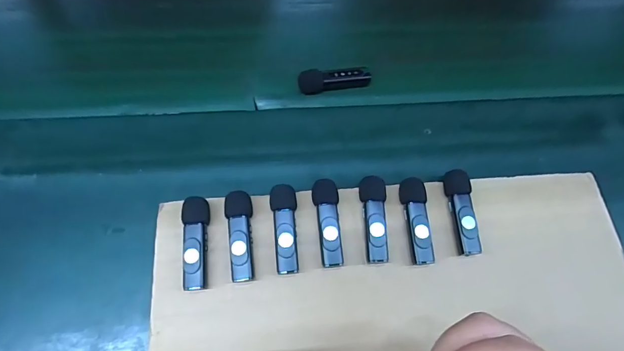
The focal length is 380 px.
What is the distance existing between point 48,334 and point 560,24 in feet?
7.040

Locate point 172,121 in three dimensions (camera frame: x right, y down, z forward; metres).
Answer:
(-0.122, -0.048, 0.333)

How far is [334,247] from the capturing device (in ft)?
0.883

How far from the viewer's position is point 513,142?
0.334 metres

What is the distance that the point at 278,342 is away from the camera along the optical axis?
258 mm

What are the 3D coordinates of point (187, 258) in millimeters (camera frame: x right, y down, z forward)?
(-85, 56, 259)

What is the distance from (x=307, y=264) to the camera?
10.90 inches

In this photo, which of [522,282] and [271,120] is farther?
[271,120]

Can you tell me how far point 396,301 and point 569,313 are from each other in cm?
12.0

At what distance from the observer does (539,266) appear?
282 mm

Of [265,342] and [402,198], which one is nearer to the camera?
[265,342]

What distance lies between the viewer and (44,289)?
267 mm

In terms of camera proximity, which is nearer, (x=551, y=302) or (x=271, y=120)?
(x=551, y=302)

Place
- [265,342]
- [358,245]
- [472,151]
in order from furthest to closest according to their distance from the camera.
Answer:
[472,151]
[358,245]
[265,342]

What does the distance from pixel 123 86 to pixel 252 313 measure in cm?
64.4

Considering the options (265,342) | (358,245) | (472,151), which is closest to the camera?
(265,342)

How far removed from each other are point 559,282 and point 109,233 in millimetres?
330

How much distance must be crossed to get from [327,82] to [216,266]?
0.179 metres

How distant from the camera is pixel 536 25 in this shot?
1.734 metres

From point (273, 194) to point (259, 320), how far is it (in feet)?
0.290

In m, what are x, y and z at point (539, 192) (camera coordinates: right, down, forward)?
(0.182, 0.013, 0.305)

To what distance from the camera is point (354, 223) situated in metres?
0.292

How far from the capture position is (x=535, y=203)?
0.302 m
